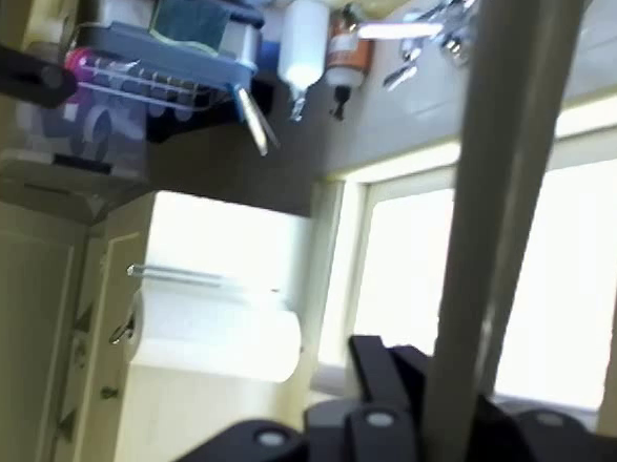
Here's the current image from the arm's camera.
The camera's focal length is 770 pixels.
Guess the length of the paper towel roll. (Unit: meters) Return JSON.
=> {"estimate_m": 0.31}
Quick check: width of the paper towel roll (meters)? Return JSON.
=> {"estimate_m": 0.15}
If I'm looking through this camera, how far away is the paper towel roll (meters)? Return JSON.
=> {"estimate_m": 1.31}
